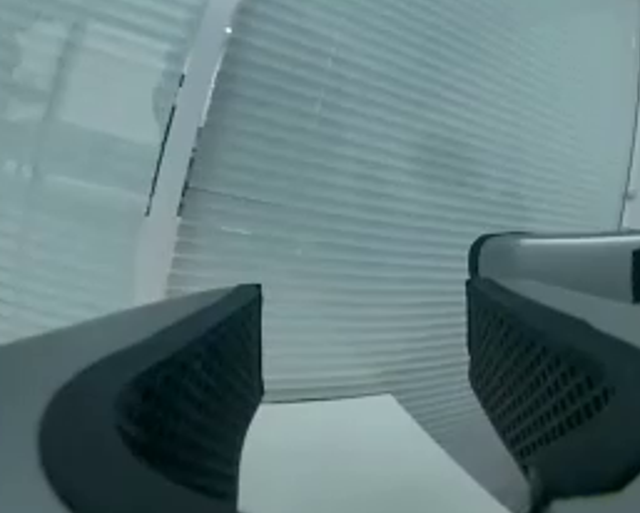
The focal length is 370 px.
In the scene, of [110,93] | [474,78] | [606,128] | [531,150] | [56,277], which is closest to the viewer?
[110,93]

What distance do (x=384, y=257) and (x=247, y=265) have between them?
20.9 centimetres

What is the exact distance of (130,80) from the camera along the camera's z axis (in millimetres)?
385

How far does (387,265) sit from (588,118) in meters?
0.589

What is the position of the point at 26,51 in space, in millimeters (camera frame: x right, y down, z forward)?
(-344, -196, 331)

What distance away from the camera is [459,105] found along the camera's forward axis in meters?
0.557

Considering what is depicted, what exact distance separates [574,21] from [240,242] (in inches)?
31.87

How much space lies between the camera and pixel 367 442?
1.805 feet

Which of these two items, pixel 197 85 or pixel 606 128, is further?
pixel 606 128

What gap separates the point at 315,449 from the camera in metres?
0.519

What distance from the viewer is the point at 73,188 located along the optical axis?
0.407m

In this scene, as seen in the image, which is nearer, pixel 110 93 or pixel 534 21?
pixel 110 93

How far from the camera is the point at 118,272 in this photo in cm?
46.0

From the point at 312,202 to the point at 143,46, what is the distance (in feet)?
0.983

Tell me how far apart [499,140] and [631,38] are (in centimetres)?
61.0

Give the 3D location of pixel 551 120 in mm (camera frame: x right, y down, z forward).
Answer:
(472, -245, 645)

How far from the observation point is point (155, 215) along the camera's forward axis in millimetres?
436

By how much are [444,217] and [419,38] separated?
0.987 ft

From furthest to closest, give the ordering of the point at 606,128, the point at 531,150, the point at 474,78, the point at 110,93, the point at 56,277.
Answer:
the point at 606,128 → the point at 531,150 → the point at 474,78 → the point at 56,277 → the point at 110,93

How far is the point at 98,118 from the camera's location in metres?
0.389

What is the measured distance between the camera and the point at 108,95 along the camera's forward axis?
38.3cm

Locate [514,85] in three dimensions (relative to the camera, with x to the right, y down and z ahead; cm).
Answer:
(36.1, -29.3, 58.4)

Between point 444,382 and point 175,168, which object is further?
point 444,382
